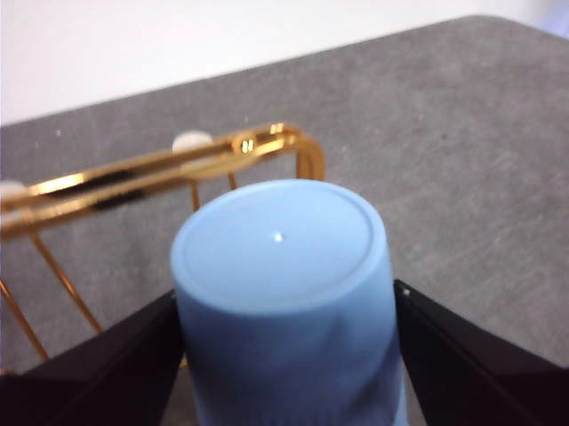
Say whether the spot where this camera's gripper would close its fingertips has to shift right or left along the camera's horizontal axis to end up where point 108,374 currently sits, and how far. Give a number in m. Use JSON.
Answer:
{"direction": "left", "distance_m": 0.037}

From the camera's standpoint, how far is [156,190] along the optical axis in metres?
0.141

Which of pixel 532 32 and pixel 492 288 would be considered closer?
pixel 492 288

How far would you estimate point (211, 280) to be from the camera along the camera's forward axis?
91 mm

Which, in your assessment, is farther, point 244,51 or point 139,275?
point 244,51

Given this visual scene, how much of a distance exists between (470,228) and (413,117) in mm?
200

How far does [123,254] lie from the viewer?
34.7 centimetres

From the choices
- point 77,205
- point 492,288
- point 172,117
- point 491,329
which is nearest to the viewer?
point 77,205

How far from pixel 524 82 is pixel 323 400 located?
0.616m

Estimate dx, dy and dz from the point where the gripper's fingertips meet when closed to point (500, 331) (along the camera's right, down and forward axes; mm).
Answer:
(146, 56, 150)

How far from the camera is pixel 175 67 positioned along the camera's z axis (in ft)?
1.811

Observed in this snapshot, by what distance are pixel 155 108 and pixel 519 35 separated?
2.064 feet

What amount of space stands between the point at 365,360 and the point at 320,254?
2.7cm

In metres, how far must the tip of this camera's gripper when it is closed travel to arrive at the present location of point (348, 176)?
0.304

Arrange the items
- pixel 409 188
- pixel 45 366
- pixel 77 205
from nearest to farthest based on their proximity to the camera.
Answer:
pixel 45 366 < pixel 77 205 < pixel 409 188

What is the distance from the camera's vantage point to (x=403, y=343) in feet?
0.392

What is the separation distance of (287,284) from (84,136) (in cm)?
49.0

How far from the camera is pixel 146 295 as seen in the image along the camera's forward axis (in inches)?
12.37

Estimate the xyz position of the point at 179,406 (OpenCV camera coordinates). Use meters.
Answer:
(-0.069, 0.119, 0.249)

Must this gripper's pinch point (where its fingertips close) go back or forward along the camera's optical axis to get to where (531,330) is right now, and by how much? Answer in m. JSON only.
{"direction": "forward", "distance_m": 0.150}

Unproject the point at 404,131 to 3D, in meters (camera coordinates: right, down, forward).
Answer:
(0.136, -0.098, 0.485)

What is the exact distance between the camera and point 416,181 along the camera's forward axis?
413mm

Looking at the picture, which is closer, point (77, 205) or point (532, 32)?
point (77, 205)

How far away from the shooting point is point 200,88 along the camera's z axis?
58.6cm

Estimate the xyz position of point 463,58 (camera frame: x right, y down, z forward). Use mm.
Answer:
(271, -245, 638)

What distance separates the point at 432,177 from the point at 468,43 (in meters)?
0.398

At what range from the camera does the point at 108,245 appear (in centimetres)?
35.7
